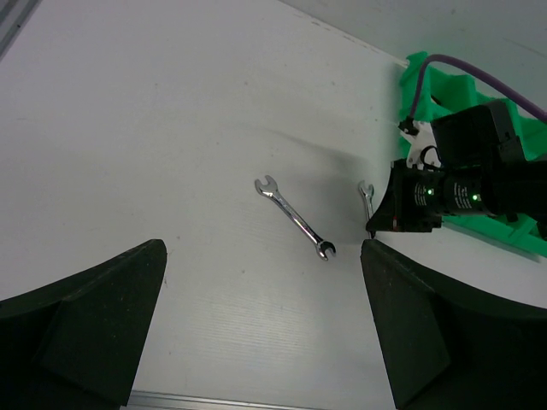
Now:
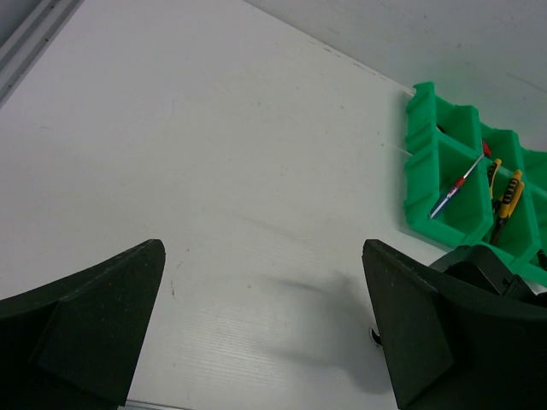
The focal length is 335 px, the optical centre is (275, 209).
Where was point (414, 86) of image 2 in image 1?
[407, 58]
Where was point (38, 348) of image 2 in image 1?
on the gripper
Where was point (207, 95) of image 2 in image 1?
[191, 77]
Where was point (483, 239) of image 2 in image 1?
[480, 212]
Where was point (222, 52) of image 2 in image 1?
[205, 31]
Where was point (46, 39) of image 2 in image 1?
[17, 25]
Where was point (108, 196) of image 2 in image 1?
[94, 186]
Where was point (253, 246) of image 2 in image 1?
[245, 230]
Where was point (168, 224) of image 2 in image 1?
[157, 212]
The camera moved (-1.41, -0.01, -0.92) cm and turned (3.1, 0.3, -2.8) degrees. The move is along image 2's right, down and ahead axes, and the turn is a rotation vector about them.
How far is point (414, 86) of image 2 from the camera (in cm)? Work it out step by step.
Same point in image 1: (407, 58)
Lens distortion: small
With the camera's turn undone = (407, 58) rotated by (-3.1, -0.3, 2.8) degrees = (409, 86)
Parallax in x = 409 − 414 = -5 px, too small to triangulate
Estimated depth ≈ 72.9 cm
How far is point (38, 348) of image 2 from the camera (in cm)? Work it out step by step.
Same point in image 1: it moves with the camera, so can't triangulate
Estimated depth ≈ 7.0 cm
